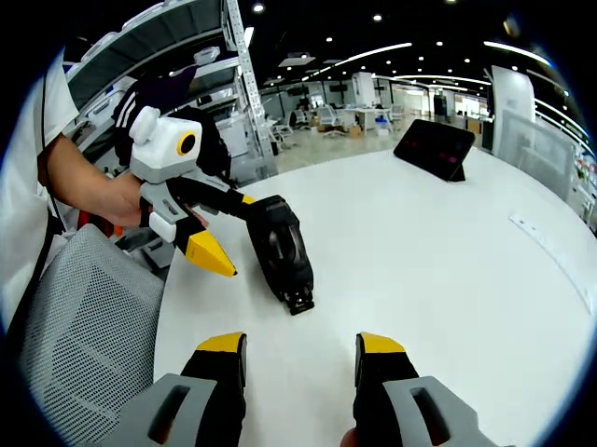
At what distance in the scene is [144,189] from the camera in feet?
0.474

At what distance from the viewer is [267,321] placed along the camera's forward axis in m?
0.180

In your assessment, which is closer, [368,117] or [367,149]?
[367,149]

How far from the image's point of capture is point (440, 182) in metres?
0.350

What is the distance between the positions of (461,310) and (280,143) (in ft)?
13.549

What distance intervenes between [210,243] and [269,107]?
5.470m

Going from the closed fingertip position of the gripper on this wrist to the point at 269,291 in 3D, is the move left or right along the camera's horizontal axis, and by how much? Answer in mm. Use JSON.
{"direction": "left", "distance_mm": 39}

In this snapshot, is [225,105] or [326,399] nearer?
[326,399]

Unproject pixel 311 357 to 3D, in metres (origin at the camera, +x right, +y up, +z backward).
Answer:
(0.008, -0.103, -0.145)

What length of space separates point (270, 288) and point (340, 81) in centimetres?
596.0

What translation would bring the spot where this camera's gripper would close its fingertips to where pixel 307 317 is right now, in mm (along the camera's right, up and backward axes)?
(2, -16, -52)

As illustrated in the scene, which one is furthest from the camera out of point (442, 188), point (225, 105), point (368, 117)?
point (368, 117)

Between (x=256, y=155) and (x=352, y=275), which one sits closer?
(x=352, y=275)

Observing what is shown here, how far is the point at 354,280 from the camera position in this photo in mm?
202

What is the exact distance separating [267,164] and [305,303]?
2.712 ft

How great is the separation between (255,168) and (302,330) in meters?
0.910

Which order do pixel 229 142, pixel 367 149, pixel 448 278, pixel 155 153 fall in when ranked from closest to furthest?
pixel 155 153 < pixel 448 278 < pixel 229 142 < pixel 367 149

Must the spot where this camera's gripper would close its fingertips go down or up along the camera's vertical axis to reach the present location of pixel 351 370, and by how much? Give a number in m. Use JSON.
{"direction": "down", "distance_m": 0.047}

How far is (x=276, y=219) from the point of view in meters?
0.177

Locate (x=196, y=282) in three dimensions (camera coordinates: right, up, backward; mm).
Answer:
(-143, -63, -238)

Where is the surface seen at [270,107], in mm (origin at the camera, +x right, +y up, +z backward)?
(-796, 3412, -4381)

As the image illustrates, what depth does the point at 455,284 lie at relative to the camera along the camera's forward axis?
0.165m

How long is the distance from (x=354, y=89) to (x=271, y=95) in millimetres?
2230

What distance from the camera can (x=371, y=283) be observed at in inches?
7.66

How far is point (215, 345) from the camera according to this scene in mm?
82

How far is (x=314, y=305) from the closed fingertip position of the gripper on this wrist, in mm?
62

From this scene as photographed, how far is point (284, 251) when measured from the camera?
0.171 meters
